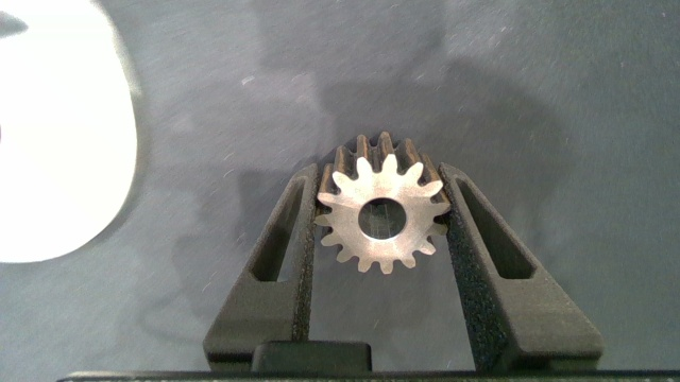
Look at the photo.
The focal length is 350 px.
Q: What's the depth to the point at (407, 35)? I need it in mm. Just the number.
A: 113
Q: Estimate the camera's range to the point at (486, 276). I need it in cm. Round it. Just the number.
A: 8
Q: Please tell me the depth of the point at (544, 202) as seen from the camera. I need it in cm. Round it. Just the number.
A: 14
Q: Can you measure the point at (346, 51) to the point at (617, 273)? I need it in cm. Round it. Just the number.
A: 15
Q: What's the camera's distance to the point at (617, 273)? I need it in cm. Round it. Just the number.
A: 15
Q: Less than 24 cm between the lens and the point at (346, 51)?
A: Yes
